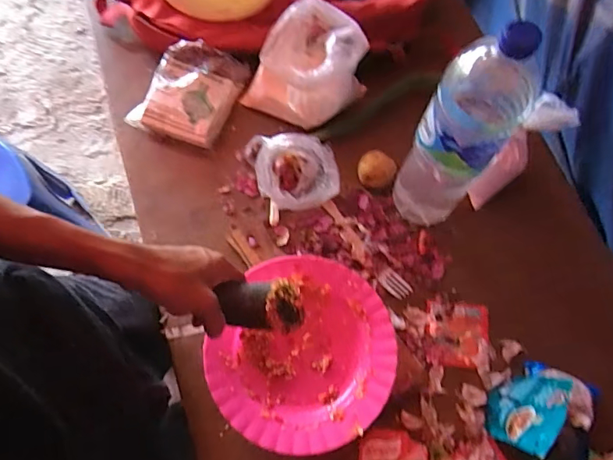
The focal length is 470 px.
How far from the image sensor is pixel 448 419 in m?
0.566

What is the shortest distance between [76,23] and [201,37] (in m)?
1.286

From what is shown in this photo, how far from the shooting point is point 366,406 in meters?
0.531

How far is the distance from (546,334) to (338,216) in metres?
0.320

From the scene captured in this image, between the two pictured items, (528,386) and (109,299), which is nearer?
(109,299)

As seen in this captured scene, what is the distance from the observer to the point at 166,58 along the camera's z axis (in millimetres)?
674

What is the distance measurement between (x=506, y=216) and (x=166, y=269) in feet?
1.632

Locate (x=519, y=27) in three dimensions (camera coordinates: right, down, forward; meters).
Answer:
(0.168, -0.159, 0.370)

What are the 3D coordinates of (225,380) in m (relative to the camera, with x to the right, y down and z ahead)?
(-0.093, 0.173, 0.542)

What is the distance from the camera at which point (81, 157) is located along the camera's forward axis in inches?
59.61

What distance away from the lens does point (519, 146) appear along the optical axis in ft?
1.996

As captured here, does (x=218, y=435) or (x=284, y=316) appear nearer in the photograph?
(x=284, y=316)

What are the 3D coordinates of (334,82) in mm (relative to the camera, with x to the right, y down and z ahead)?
(37, -198, 629)

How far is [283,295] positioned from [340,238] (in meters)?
0.203

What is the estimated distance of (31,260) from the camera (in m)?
0.363

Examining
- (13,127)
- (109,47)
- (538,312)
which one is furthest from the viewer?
(13,127)

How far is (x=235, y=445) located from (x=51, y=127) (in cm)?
138.6

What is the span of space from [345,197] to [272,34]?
240mm

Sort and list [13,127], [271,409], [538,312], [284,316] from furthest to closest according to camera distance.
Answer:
[13,127]
[538,312]
[271,409]
[284,316]

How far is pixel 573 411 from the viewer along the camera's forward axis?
0.552 metres

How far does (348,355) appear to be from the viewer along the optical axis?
22.36 inches

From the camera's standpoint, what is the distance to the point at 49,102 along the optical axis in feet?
5.182
